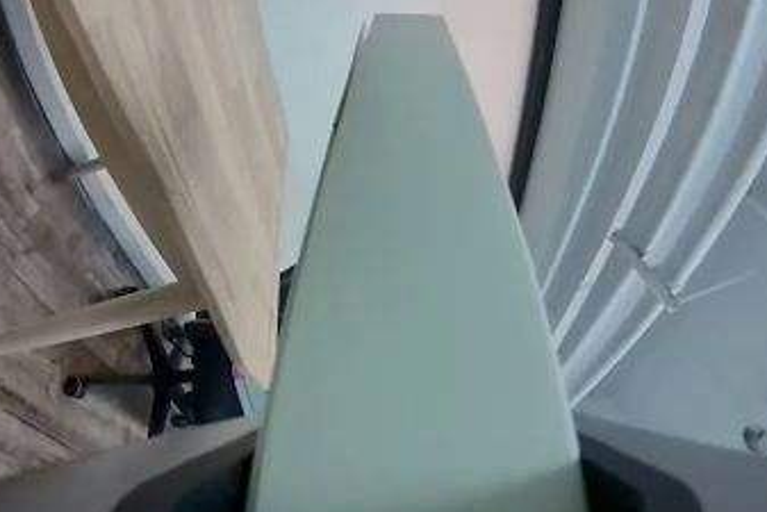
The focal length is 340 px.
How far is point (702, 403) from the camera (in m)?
1.814
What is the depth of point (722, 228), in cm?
84.6
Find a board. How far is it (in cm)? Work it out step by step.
Position in the image: (413, 347)
Endpoints: (284, 314), (555, 361)
Apparent span = √((555 − 284)² + (361 − 314)²) = 275 px
True span ≈ 7.6 cm
Distance from the camera = focal length × true span / apparent span = 340 × 7.6 / 275 = 9.4 cm
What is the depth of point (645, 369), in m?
2.371
